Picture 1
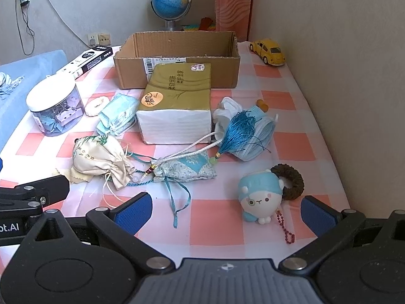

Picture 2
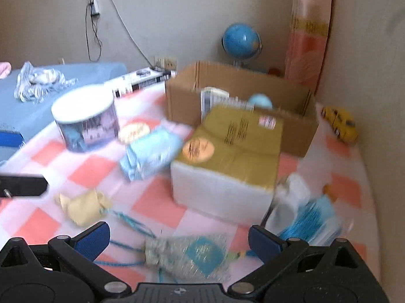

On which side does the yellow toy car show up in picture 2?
Right.

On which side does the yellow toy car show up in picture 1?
Right.

